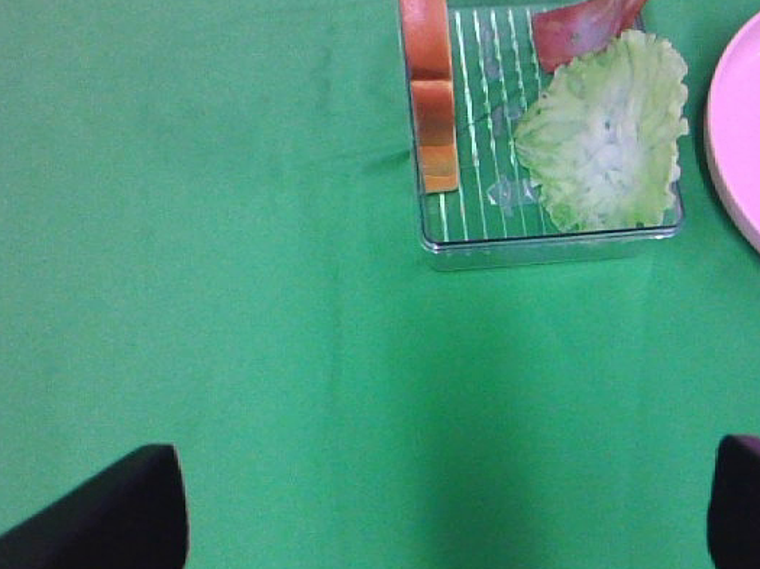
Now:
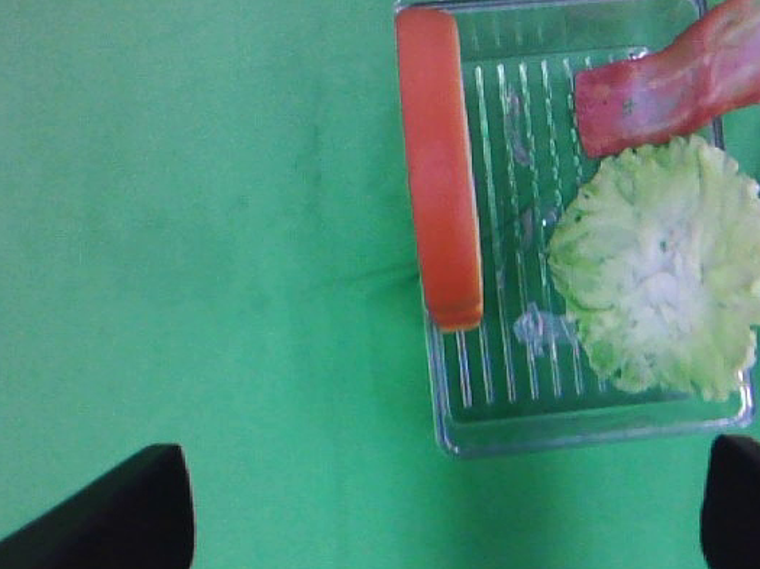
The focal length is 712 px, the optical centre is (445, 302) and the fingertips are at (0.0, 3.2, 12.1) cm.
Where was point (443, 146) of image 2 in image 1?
out of view
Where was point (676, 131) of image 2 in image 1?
[612, 40]
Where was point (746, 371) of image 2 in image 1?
[673, 182]
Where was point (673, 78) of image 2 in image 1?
[607, 8]
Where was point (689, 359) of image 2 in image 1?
[633, 207]
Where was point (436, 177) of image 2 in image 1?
out of view
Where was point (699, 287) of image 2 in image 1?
[636, 144]
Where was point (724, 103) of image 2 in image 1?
out of view
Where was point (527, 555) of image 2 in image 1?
[499, 371]
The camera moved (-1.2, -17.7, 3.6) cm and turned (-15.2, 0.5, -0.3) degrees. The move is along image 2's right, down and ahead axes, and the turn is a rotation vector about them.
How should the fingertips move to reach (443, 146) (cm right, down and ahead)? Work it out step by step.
Match in image 1: out of view, so can't triangulate
Estimated depth: about 21.8 cm
Right of the camera = (x - centre x) * depth / focal length = (443 - 445) * 21.8 / 712 = -0.1 cm
Down from the camera = (y - centre y) * depth / focal length = (146 - 302) * 21.8 / 712 = -4.8 cm
From the fingertips = (right, down, depth) - fingertips = (-0.1, -4.8, 21.8) - (0.0, 3.2, 12.1) = (-0.1, -8.0, 9.7) cm
If I closed now, would that point be between the fingertips? no
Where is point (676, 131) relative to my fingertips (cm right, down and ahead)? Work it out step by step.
Match in image 1: (612, 40)
Lens distortion: small
Without the rotation = (612, 40) rotated by (15.2, -0.5, 0.3) degrees = (632, -202)
Disparity in y = -202 - 131 = -333 px
Pixels from centre = -202 - 302 = -504 px
Depth = (focal length * move down - pixels from centre * move ahead) / disparity = (712 * (-17.7) - (-504) * 3.6) / (-333) = (-12602.4 - (-1814.4)) / (-333) = -10788 / (-333) = 32.4 cm
Right of the camera = (x - centre x) * depth / focal length = (676 - 445) * 32.4 / 712 = 10.5 cm
Down from the camera = (y - centre y) * depth / focal length = (131 - 302) * 32.4 / 712 = -7.8 cm
From the fingertips = (right, down, depth) - fingertips = (10.5, -7.8, 32.4) - (0.0, 3.2, 12.1) = (10.5, -11.0, 20.3) cm
If I closed now, would that point be between the fingertips? no
